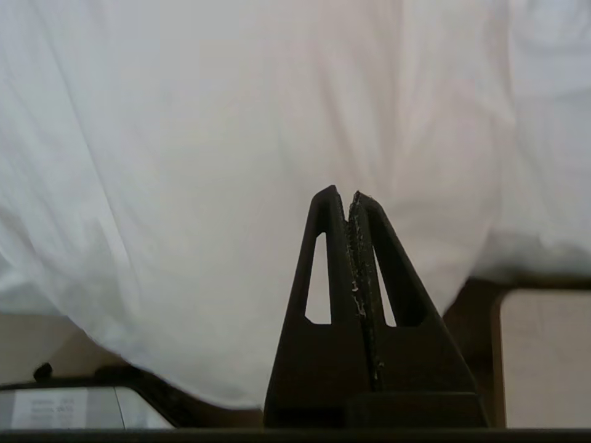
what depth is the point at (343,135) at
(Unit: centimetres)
28.8cm or so.

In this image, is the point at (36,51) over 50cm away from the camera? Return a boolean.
false

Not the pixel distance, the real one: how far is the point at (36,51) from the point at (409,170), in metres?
~0.261m

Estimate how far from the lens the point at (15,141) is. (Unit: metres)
Close to 0.278m.

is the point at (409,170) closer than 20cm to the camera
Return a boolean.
false

